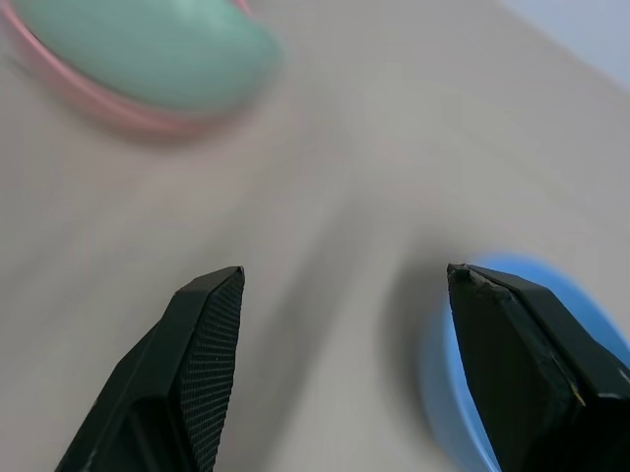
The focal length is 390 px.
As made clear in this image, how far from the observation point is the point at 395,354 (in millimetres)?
222

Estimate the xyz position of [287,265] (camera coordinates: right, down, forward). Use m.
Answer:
(-0.013, 0.017, 0.222)

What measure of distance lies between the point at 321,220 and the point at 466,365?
16.7cm

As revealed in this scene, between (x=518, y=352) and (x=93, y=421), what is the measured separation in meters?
0.07

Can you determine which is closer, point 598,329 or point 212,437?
point 212,437

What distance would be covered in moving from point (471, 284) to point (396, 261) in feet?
0.56

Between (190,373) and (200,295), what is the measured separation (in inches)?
0.66

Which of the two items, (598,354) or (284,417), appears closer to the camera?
(598,354)

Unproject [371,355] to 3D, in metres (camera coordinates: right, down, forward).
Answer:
(0.034, 0.067, 0.216)

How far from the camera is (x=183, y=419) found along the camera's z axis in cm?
6.1

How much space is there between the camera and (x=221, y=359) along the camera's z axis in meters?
0.08

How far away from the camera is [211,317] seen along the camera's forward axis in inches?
2.94

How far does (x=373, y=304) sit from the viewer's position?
23.4 cm

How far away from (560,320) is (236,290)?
0.07 metres

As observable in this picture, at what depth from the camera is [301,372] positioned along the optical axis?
195 mm

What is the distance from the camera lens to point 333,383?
19.9 centimetres

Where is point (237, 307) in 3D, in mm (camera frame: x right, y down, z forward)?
(-18, 18, 98)

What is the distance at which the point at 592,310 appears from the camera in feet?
0.76

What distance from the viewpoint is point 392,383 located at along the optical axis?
211mm

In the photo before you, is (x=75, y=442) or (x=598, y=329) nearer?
(x=75, y=442)

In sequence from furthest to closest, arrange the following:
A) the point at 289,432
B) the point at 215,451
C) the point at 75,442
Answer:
1. the point at 289,432
2. the point at 215,451
3. the point at 75,442

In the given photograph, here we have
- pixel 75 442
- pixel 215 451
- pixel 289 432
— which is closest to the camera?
pixel 75 442
